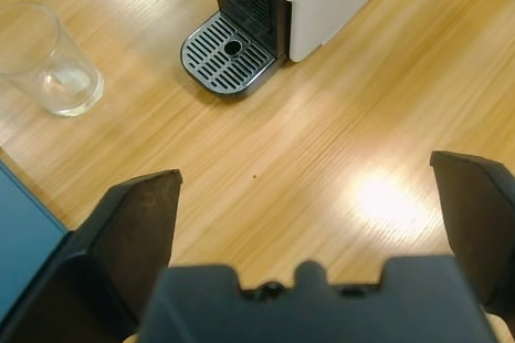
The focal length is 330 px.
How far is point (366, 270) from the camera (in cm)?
33.6
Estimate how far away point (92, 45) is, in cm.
36.2
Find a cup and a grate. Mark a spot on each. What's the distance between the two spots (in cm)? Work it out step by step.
Cup: at (25, 45), depth ≈ 31.3 cm
Grate: at (224, 60), depth ≈ 34.4 cm
Offset across the image ≈ 18.7 cm
Depth offset = 34.4 - 31.3 = 3.1 cm
Straight-line distance = sqrt(offset across the image^2 + depth offset^2) = sqrt(18.7^2 + 3.1^2) = 19.0 cm
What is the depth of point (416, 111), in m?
0.379
